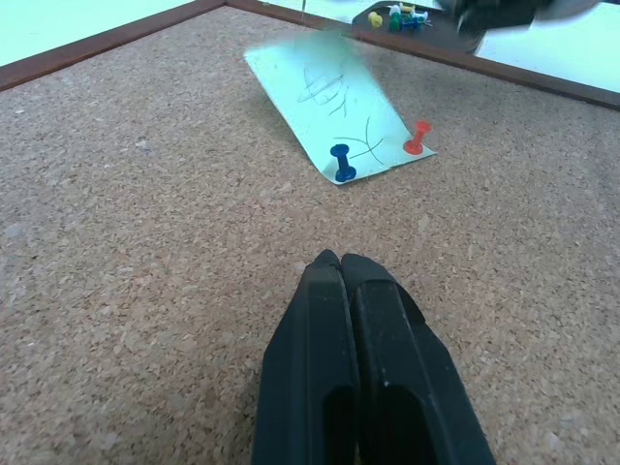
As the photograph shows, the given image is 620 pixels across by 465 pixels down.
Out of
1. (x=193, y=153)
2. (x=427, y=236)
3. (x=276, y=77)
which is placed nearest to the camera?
(x=427, y=236)

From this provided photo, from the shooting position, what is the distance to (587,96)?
0.205m

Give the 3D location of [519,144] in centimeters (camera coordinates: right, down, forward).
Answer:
(9.3, -4.2, 16.7)

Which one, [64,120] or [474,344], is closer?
[474,344]

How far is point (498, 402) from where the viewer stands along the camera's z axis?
89mm

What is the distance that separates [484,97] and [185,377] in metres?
0.194

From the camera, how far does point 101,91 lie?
0.563 feet

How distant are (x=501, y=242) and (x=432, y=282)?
32 mm

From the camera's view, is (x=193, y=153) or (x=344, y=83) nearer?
(x=193, y=153)

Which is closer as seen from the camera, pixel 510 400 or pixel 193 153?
pixel 510 400

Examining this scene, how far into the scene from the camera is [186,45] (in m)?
0.214

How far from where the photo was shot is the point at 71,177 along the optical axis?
0.131m

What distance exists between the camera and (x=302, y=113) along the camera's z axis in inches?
6.31

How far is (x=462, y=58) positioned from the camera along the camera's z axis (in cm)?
22.7

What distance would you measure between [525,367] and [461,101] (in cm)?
14.3

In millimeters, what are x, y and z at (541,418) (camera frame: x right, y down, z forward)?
(53, 41, 87)

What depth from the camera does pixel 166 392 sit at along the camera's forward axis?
0.278ft

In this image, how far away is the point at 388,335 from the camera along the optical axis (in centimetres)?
6.5

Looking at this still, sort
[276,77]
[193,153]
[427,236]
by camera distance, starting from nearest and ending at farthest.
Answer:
[427,236], [193,153], [276,77]

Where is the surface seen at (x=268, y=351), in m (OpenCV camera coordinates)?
(-0.007, 0.021, 0.071)

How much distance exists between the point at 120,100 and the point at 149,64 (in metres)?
0.038

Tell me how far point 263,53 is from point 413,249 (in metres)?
0.114

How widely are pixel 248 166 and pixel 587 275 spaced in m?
0.118
